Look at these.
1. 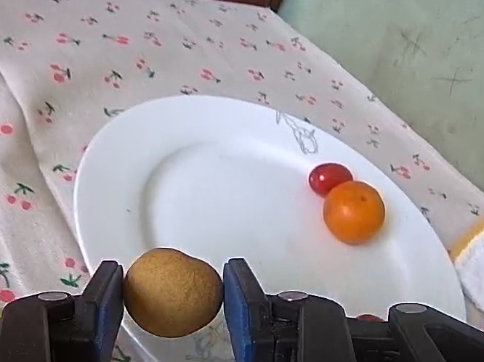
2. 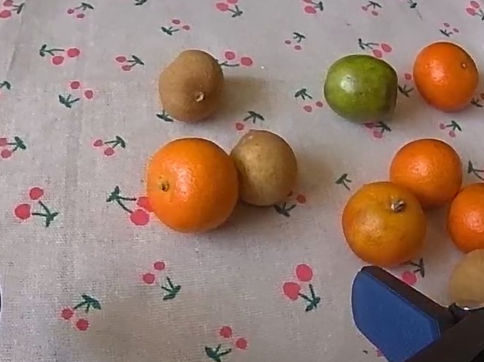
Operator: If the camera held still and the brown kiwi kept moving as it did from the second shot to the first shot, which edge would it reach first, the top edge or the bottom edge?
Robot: The bottom edge
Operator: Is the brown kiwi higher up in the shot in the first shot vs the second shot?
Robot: No
